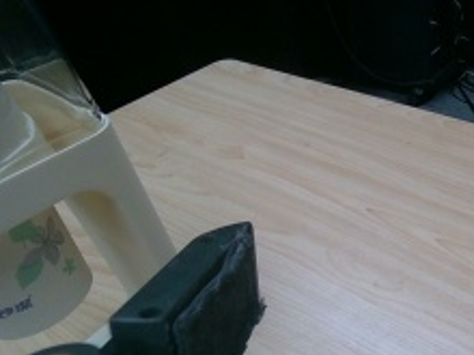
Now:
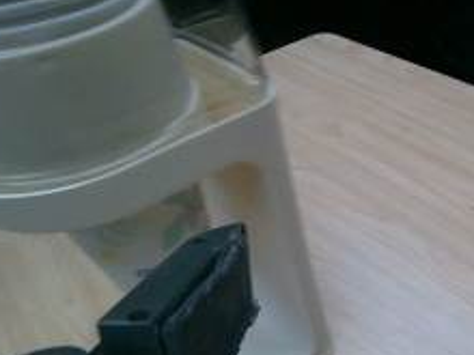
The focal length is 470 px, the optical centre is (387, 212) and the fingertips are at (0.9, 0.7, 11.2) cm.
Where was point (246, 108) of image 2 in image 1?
[84, 137]
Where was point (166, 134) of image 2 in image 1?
[2, 167]
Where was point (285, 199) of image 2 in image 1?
[144, 223]
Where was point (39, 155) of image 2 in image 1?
out of view
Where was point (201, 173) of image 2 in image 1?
[42, 205]
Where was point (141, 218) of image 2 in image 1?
out of view
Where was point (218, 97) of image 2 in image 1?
[56, 128]
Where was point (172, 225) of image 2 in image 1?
[25, 261]
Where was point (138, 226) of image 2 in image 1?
out of view
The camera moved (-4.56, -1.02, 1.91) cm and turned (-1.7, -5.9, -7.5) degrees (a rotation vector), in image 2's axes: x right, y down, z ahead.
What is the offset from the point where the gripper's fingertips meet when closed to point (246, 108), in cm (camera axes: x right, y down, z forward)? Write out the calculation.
In image 1: (84, 137)
Lens distortion: small
Corrected for the turn = (84, 137) rotated by (1.7, 5.9, 7.5) degrees = (159, 93)
Shift in x = 159 − 246 = -87 px
Pixels from centre = 159 − 387 = -228 px
Depth = (focal length × move right − pixels from centre × move ahead) ÷ shift = (470 × (-4.56) − (-228) × 1.91) ÷ (-87) = (-2143.2 − (-435.48)) ÷ (-87) = -1707.72 ÷ (-87) = 19.6 cm
Right of the camera = (x − centre x) × depth ÷ focal length = (246 − 387) × 19.6 ÷ 470 = -5.9 cm
Down from the camera = (y − centre y) × depth ÷ focal length = (108 − 212) × 19.6 ÷ 470 = -4.3 cm
From the fingertips = (right, down, depth) − fingertips = (-5.9, -4.3, 19.6) − (0.9, 0.7, 11.2) = (-6.8, -5.0, 8.4) cm
Between the fingers? no
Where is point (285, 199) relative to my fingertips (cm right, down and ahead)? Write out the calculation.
In image 1: (144, 223)
Lens distortion: small
Corrected for the turn = (144, 223) rotated by (1.7, 5.9, 7.5) degrees = (204, 182)
Shift in x = 204 − 285 = -81 px
Pixels from centre = 204 − 387 = -183 px
Depth = (focal length × move right − pixels from centre × move ahead) ÷ shift = (470 × (-4.56) − (-183) × 1.91) ÷ (-81) = (-2143.2 − (-349.53)) ÷ (-81) = -1793.67 ÷ (-81) = 22.1 cm
Right of the camera = (x − centre x) × depth ÷ focal length = (285 − 387) × 22.1 ÷ 470 = -4.8 cm
Down from the camera = (y − centre y) × depth ÷ focal length = (199 − 212) × 22.1 ÷ 470 = -0.6 cm
From the fingertips = (right, down, depth) − fingertips = (-4.8, -0.6, 22.1) − (0.9, 0.7, 11.2) = (-5.7, -1.3, 10.9) cm
Between the fingers? no
